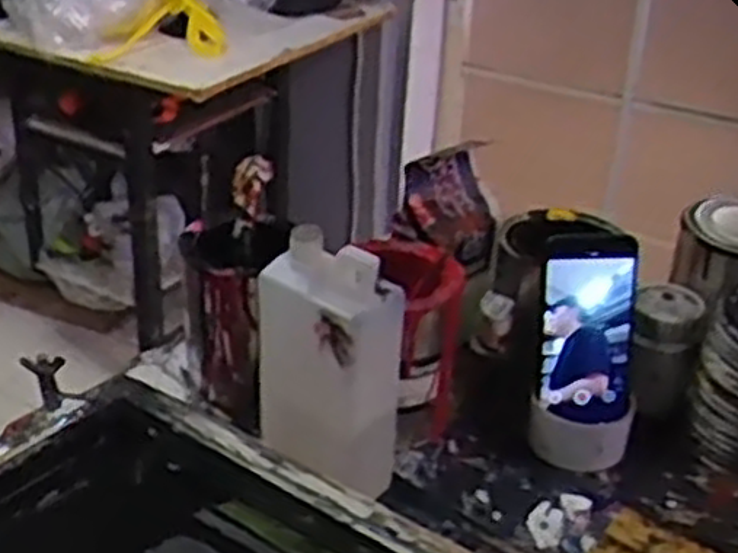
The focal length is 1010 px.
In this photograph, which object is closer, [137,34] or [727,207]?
[727,207]

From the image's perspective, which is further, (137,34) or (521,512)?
(137,34)

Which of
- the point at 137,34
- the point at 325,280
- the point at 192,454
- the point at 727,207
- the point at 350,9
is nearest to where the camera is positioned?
the point at 325,280

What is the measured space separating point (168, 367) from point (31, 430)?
177mm

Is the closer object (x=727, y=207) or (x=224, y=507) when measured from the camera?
(x=224, y=507)

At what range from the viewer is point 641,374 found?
0.862m

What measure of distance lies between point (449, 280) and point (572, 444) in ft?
0.556

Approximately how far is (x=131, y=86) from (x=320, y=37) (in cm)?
47.4

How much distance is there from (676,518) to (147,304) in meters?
1.496

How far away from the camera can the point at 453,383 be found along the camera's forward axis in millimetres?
865

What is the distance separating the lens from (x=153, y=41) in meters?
1.923

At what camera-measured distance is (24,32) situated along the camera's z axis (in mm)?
1929

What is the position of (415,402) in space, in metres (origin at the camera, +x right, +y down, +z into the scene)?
(0.037, 0.102, 0.818)

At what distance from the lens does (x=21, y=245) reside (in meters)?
2.458

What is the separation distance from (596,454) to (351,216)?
6.800 ft

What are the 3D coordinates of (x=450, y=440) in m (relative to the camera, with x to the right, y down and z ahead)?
(0.068, 0.138, 0.852)

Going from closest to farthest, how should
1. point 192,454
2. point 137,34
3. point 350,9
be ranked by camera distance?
1. point 192,454
2. point 137,34
3. point 350,9

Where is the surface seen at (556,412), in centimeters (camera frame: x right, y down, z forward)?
(15.5, 11.3, 84.7)

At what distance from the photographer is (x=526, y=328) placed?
83.8 cm

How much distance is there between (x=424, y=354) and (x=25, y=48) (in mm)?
1431

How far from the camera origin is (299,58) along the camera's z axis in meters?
2.105

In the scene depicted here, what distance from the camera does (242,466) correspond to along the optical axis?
765 millimetres

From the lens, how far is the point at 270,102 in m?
2.276
